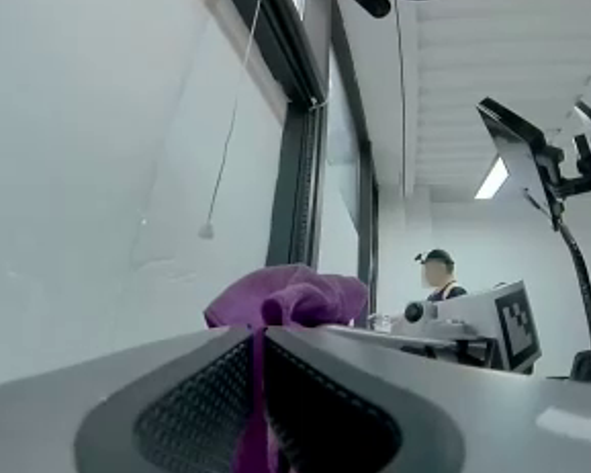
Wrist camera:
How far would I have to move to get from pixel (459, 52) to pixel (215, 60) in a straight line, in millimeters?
2282 millimeters
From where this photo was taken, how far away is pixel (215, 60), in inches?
19.4 inches
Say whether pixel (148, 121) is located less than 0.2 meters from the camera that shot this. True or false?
false
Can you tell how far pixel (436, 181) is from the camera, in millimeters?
4190 millimeters
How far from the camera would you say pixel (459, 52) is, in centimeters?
195.6 centimeters
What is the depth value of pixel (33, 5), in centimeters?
17.9 centimeters
